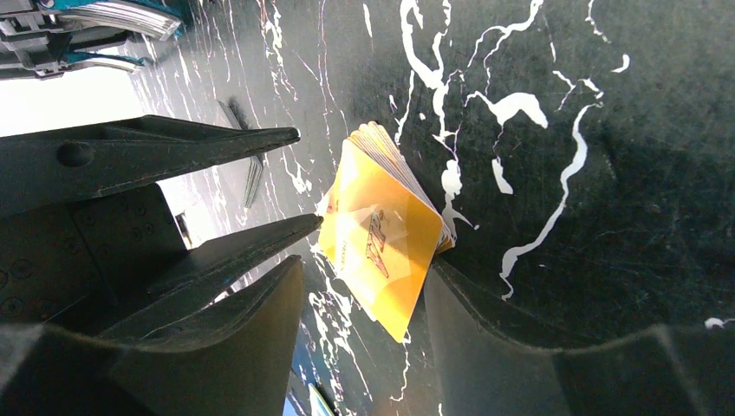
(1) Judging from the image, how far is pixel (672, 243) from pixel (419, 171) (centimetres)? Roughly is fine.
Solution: It comes to 8 cm.
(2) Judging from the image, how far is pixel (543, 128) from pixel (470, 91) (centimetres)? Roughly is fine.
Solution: It comes to 2 cm.
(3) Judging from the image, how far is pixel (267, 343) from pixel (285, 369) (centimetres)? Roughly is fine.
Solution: It comes to 3 cm.
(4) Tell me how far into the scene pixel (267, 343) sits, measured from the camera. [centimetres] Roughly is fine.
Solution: Pixel (267, 343) sits about 10 cm away.
